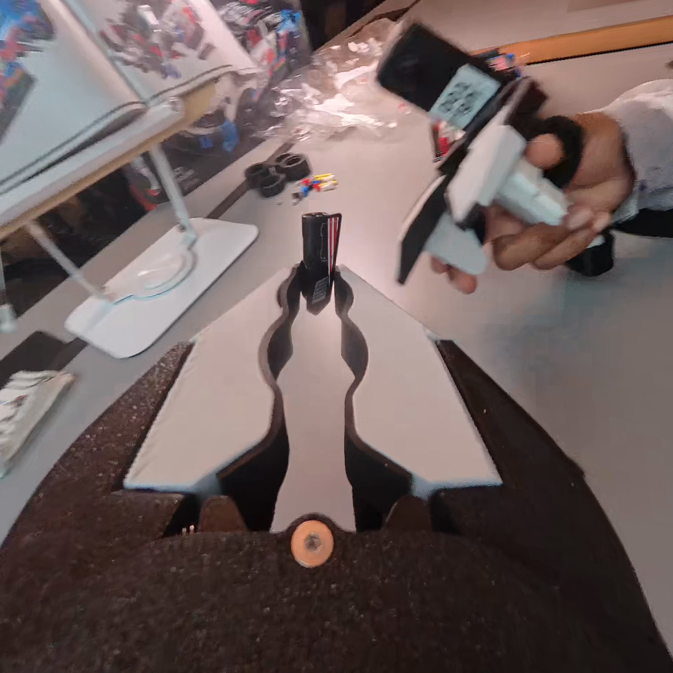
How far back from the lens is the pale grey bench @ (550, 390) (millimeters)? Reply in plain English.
The pale grey bench @ (550, 390) is at a depth of 241 mm.
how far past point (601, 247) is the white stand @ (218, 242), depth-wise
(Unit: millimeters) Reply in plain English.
The depth of the white stand @ (218, 242) exceeds that of point (601, 247) by 207 mm.
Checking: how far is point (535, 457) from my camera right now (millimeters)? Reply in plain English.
The camera is separated from point (535, 457) by 71 mm.
